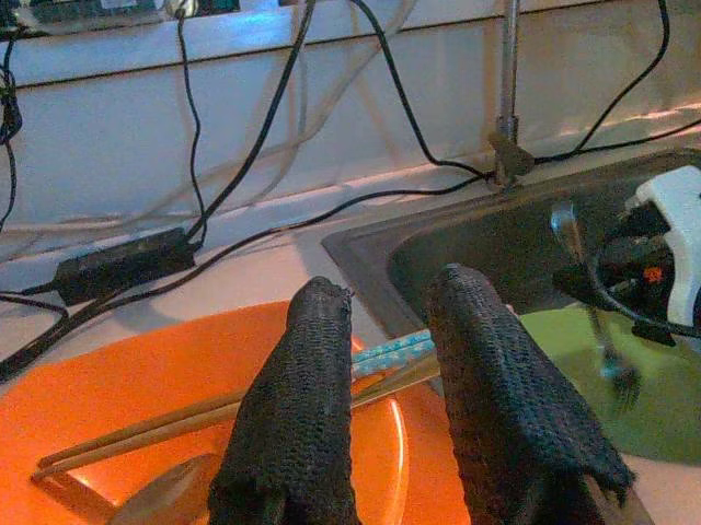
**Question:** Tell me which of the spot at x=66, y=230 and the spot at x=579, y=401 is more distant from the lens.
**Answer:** the spot at x=66, y=230

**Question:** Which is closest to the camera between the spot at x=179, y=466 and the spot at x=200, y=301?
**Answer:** the spot at x=179, y=466

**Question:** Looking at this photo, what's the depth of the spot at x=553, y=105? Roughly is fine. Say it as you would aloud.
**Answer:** sixty centimetres

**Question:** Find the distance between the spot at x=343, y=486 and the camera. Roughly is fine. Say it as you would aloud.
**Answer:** six centimetres

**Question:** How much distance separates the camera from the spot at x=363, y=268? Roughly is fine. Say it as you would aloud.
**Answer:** forty-two centimetres

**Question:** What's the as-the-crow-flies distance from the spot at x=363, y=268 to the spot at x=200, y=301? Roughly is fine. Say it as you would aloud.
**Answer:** fifteen centimetres

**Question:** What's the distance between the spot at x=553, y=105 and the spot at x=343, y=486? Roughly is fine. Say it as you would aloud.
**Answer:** sixty-five centimetres

